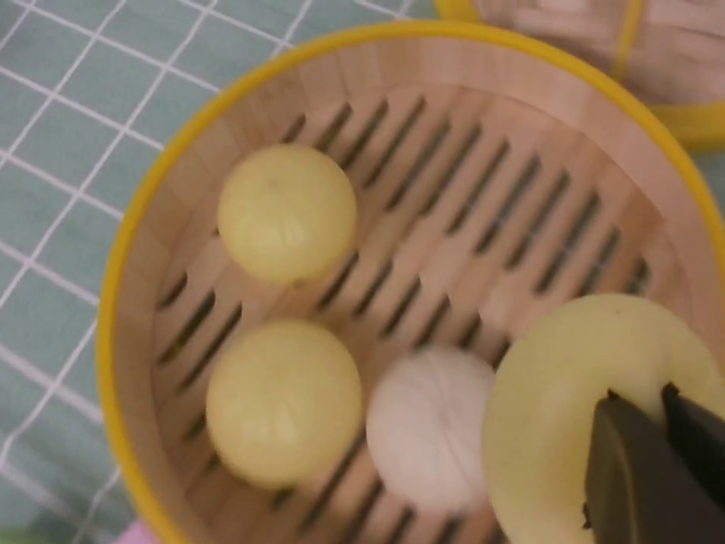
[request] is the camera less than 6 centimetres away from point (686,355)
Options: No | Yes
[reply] No
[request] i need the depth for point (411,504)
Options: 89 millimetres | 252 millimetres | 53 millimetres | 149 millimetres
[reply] 252 millimetres
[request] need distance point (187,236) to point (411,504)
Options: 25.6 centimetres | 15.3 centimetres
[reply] 15.3 centimetres
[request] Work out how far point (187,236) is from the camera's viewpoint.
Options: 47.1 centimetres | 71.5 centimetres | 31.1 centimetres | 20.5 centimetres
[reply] 31.1 centimetres
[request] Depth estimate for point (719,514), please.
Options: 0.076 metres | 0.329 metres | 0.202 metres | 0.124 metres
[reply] 0.076 metres
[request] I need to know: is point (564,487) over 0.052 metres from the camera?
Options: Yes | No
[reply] Yes
